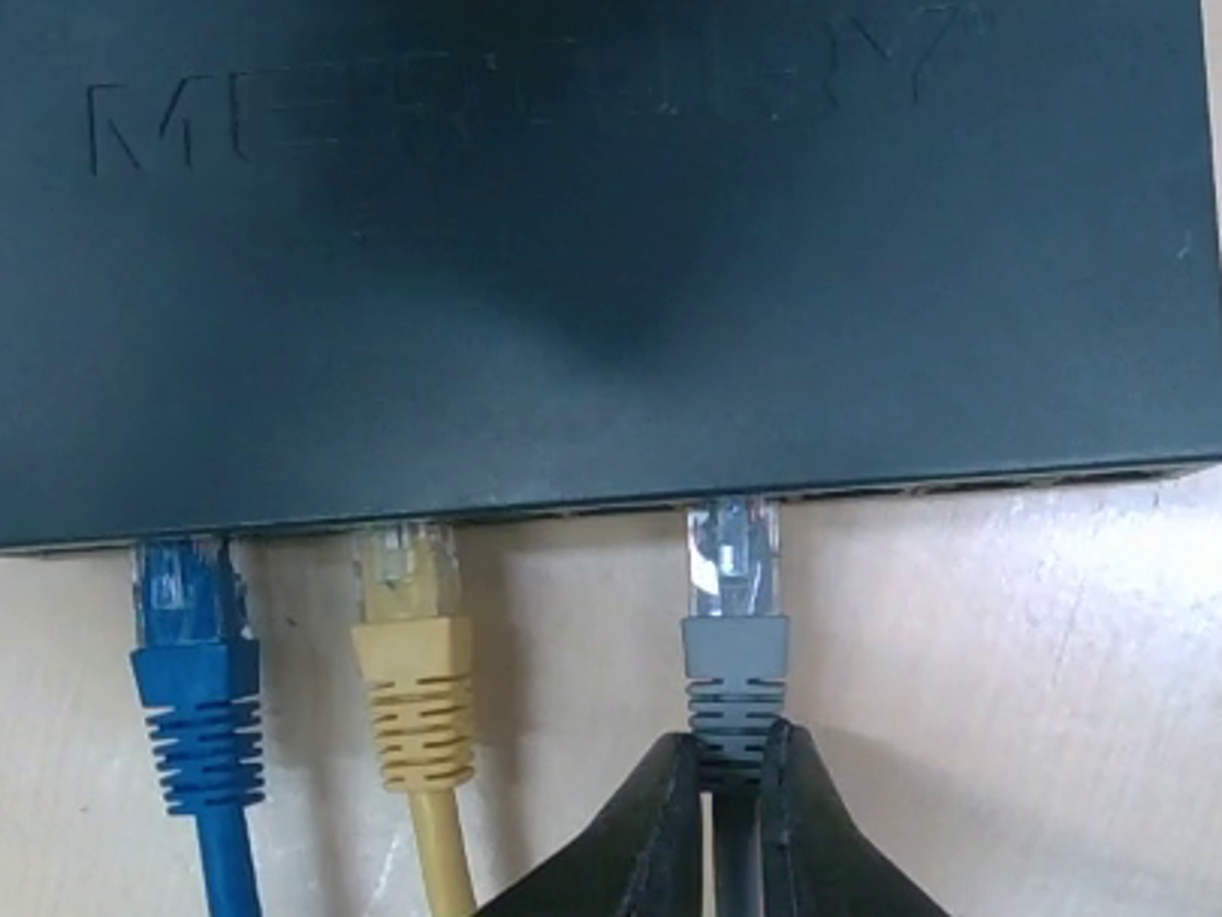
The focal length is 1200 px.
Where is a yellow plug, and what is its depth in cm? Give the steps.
Position in the image: (414, 634)
Endpoints: (373, 726), (473, 724)
Size in pixels = sqrt((473 - 373)^2 + (726 - 724)^2) = 100 px
Real size: about 1.2 cm
Distance = focal length * real size / size in pixels = 1200 * 1.2 / 100 = 14.4 cm
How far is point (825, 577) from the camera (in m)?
0.17
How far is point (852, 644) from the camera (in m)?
0.17
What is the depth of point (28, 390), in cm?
14.2
